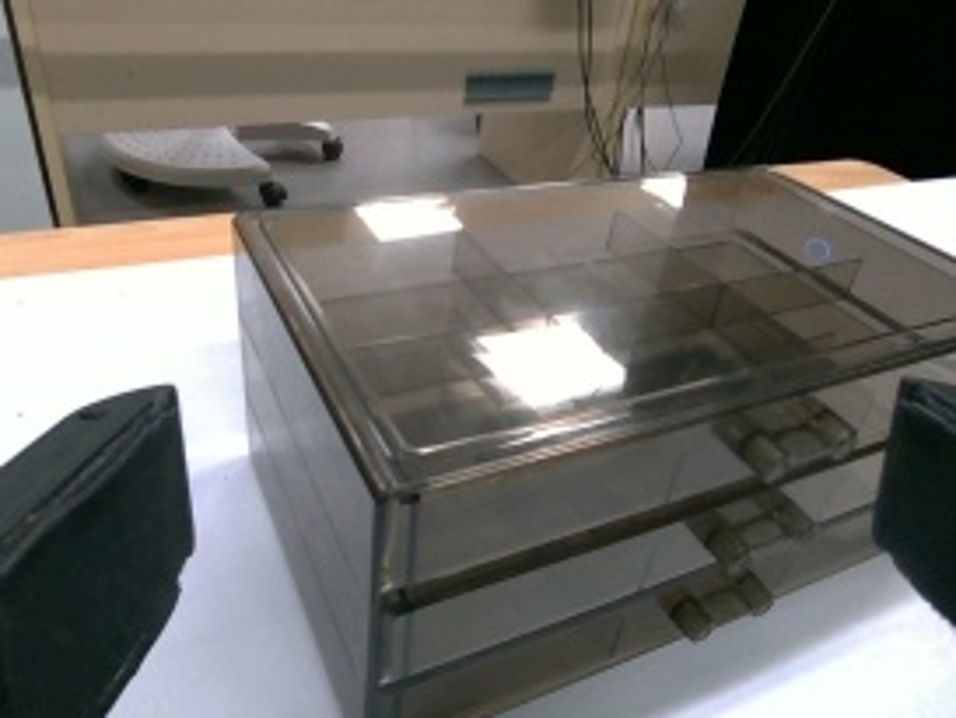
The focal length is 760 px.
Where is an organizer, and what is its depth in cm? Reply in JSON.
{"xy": [586, 457], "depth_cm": 16.9}
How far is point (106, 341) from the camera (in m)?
0.345
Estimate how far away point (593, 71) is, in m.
1.553
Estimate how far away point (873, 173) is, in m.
0.682
